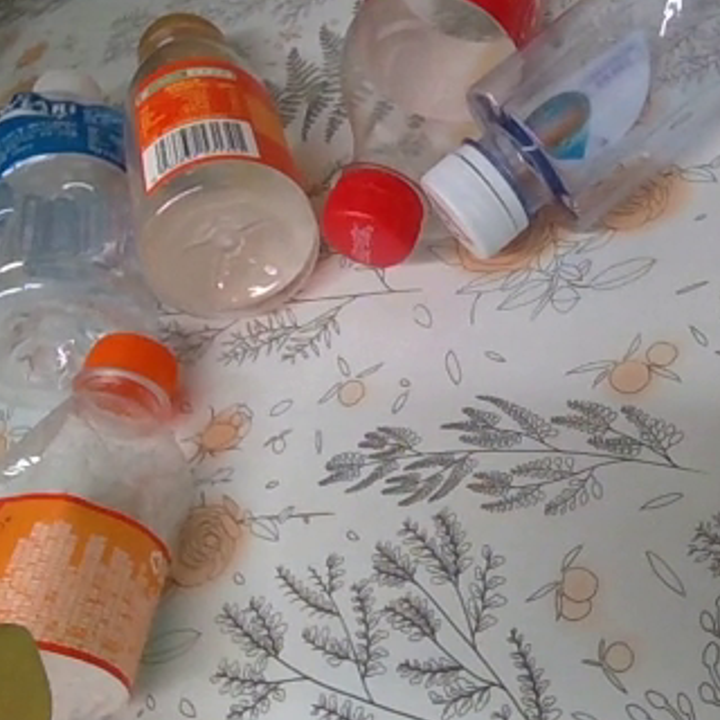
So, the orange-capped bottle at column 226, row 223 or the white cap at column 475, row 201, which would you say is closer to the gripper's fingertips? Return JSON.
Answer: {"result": "white cap"}
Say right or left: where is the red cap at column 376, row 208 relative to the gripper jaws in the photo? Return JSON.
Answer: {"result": "left"}
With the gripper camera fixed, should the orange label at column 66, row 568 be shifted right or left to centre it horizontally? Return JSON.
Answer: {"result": "right"}
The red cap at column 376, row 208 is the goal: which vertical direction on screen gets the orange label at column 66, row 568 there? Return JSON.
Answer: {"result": "up"}
